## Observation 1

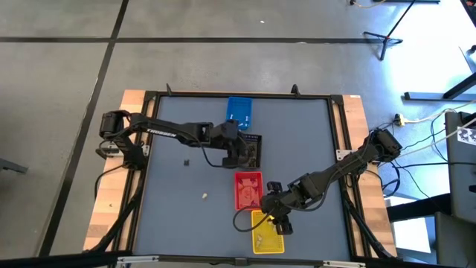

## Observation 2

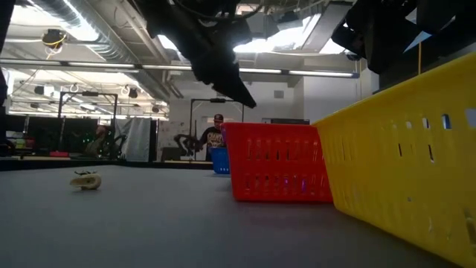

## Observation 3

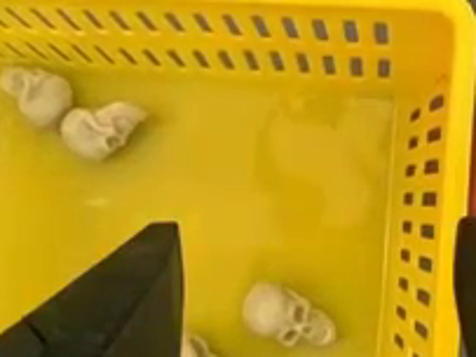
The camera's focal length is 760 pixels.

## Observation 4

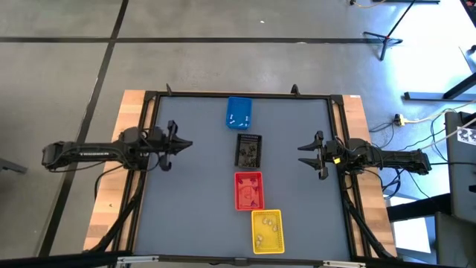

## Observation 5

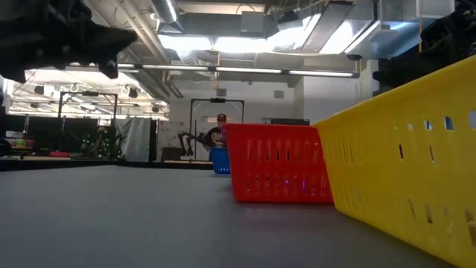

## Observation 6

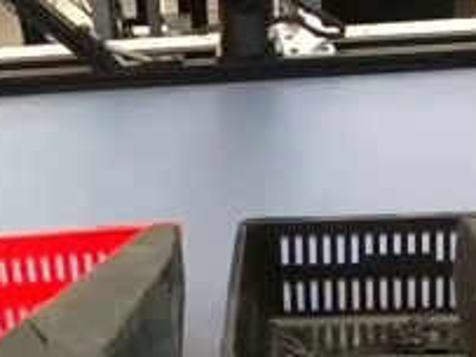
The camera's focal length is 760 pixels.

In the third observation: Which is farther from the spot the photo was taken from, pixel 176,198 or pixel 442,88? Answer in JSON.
{"value": "pixel 176,198"}
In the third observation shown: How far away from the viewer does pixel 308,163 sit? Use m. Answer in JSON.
{"value_m": 0.21}
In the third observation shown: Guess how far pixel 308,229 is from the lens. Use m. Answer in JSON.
{"value_m": 0.21}
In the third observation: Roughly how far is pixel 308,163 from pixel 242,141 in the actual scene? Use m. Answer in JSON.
{"value_m": 0.02}
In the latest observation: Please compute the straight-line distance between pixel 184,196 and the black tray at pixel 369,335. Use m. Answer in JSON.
{"value_m": 0.19}
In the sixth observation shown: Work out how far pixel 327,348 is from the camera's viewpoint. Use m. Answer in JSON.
{"value_m": 0.37}
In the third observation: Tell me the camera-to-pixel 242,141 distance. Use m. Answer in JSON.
{"value_m": 0.22}
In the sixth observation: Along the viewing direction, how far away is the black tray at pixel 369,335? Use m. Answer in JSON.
{"value_m": 0.37}
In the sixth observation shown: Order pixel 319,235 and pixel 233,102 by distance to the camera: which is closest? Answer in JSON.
{"value": "pixel 319,235"}
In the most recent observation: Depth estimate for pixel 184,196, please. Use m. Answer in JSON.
{"value_m": 0.52}
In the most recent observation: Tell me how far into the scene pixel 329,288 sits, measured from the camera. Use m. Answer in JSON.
{"value_m": 0.38}
